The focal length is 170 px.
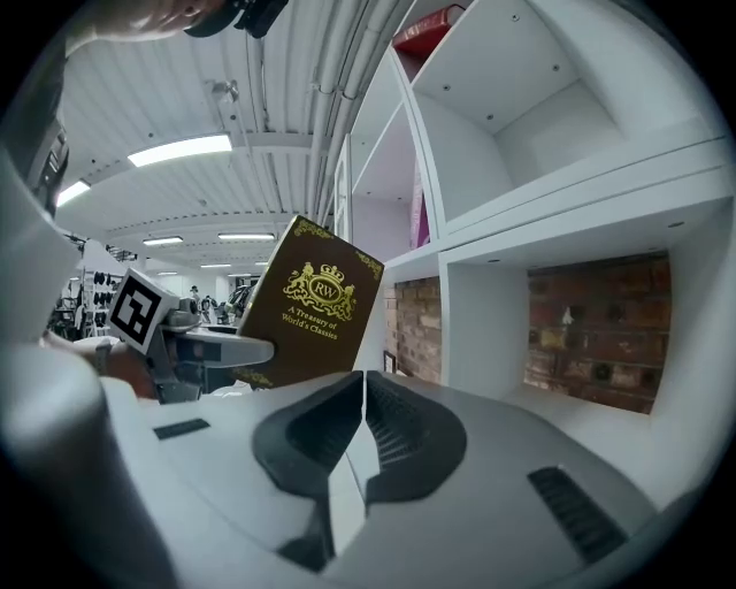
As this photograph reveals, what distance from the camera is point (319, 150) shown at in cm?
134.6

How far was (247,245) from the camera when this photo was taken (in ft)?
10.762

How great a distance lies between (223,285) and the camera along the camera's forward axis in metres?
3.257

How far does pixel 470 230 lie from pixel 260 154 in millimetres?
2402

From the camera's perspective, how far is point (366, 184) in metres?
0.534

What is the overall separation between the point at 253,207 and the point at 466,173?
358.1 cm

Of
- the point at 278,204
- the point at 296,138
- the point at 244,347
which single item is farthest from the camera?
the point at 278,204

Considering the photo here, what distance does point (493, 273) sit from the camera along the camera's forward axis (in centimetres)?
22.2

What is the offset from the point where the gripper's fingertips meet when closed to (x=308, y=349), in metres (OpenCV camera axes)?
(-0.065, 0.019, 0.094)

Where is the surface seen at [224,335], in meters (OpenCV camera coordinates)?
(-0.152, 0.048, 0.152)

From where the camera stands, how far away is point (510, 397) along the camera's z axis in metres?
0.227

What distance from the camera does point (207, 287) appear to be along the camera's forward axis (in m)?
3.125

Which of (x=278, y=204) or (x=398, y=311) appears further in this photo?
(x=278, y=204)

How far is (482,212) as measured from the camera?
0.144m

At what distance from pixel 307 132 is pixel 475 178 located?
2.014 meters

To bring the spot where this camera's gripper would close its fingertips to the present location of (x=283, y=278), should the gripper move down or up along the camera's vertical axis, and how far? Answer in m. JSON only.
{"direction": "up", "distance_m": 0.066}

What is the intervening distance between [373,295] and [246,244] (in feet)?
13.577

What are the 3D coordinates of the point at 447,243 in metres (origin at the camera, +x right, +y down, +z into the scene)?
(0.096, -0.056, 0.194)

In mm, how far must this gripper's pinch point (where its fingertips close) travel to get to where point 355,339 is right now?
125

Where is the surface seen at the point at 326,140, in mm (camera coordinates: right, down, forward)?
(-428, -1538, 1440)

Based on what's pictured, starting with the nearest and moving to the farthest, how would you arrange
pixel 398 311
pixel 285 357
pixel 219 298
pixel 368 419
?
pixel 368 419 < pixel 285 357 < pixel 398 311 < pixel 219 298

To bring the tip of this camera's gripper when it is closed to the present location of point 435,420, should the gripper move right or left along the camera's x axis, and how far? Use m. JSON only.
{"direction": "right", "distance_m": 0.033}

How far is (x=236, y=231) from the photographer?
10.122 feet

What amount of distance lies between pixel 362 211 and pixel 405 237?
19.3 cm

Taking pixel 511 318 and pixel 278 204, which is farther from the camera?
pixel 278 204

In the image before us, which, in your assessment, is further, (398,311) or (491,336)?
(398,311)

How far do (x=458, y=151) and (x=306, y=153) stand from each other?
1891 mm
